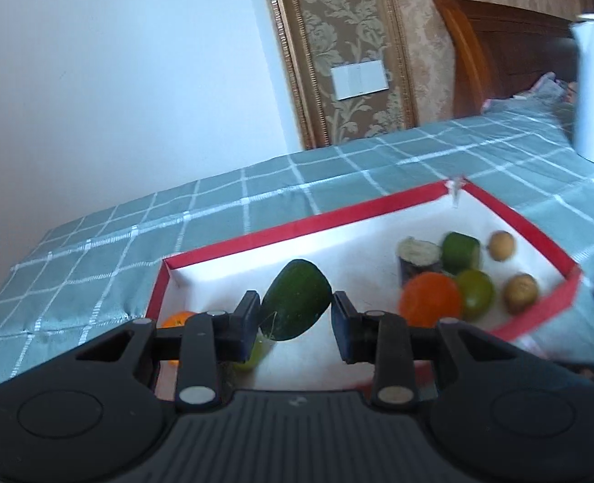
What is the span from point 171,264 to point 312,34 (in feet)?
2.32

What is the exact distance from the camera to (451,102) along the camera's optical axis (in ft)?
3.52

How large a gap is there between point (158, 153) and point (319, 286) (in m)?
0.78

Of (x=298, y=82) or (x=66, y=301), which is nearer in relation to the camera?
(x=66, y=301)

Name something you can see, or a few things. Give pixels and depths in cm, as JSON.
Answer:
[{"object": "wooden headboard", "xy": [500, 47], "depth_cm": 96.3}, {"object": "red tray", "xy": [259, 237], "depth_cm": 32.6}]

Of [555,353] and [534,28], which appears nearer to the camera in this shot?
[555,353]

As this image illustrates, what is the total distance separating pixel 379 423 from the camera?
0.180ft

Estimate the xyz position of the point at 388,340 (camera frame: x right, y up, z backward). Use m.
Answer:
(0.025, -0.027, -0.088)

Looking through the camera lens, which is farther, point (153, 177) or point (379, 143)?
point (153, 177)

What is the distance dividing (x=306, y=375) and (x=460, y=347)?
150 mm

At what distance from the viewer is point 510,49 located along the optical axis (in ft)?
3.25

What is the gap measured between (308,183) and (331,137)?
428 mm

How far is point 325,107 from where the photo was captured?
0.83 meters

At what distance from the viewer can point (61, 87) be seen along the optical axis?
2.035 ft

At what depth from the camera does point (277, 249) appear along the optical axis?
12.93 inches

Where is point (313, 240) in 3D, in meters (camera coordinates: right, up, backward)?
(0.016, 0.001, -0.330)

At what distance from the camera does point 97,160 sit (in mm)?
737

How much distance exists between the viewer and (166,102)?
0.75 m
